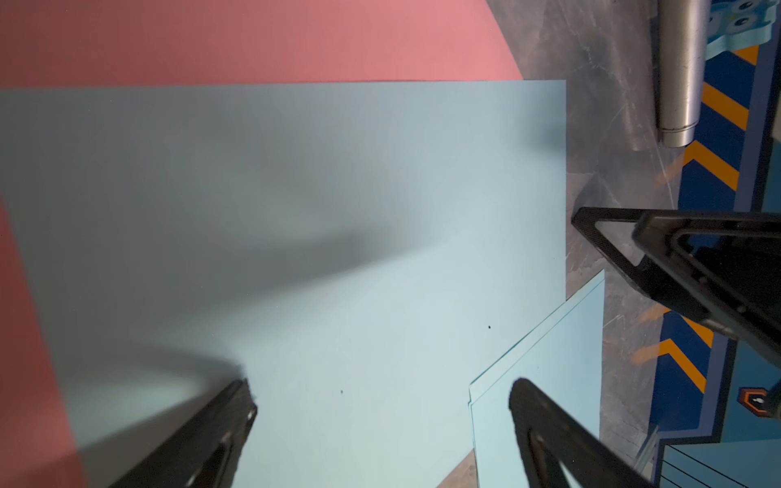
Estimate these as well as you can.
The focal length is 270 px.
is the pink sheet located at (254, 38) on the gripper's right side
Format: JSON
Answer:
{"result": false}
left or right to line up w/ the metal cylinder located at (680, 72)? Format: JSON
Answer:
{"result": "right"}
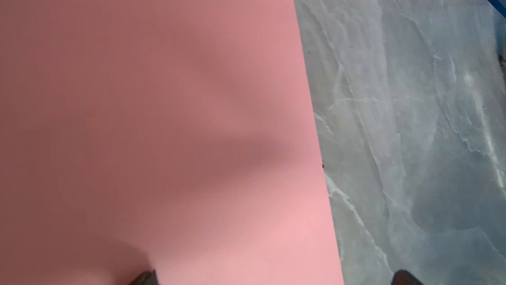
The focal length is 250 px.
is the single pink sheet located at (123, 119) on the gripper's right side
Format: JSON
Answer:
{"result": false}
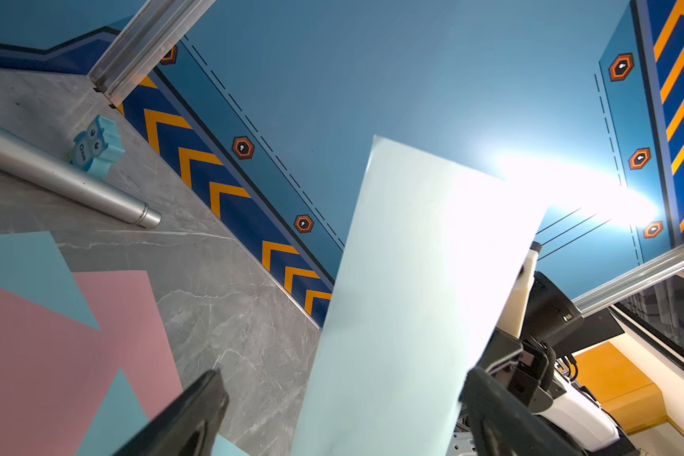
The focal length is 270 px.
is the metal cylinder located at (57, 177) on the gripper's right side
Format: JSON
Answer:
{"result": false}
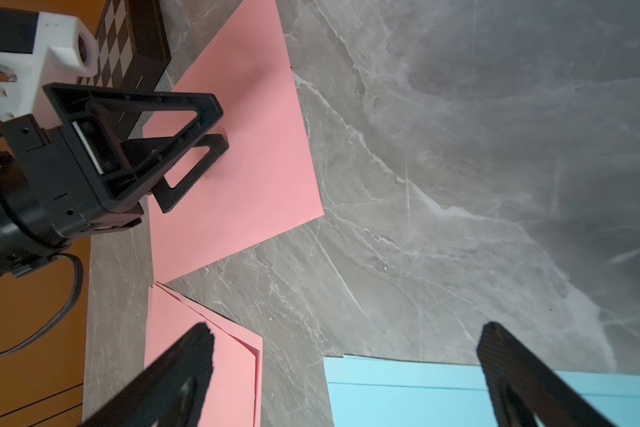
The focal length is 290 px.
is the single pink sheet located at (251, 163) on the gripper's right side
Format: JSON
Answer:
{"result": false}
